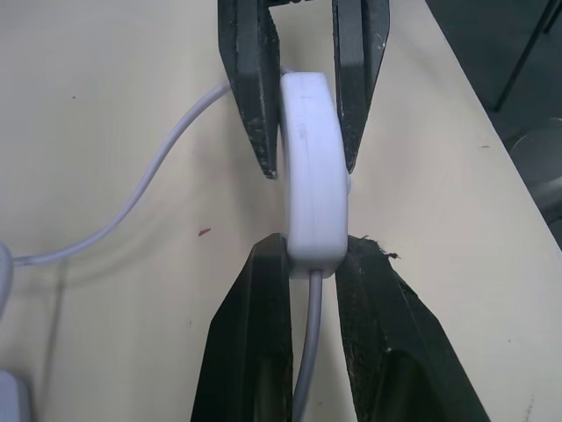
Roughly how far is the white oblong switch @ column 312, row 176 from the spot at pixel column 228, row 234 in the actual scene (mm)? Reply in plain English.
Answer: Just about 107 mm.
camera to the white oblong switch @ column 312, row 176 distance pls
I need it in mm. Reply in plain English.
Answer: The camera is 80 mm from the white oblong switch @ column 312, row 176.
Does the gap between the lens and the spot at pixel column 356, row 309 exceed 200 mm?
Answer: No
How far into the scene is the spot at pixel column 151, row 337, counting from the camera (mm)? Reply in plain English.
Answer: Its depth is about 156 mm.
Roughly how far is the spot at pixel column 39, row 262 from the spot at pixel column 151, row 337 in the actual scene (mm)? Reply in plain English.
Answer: roughly 79 mm
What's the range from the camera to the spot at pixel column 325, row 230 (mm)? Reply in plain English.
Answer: Around 75 mm.
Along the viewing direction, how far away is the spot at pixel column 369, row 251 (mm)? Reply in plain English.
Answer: Its depth is about 78 mm.
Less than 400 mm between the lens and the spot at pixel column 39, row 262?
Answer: Yes
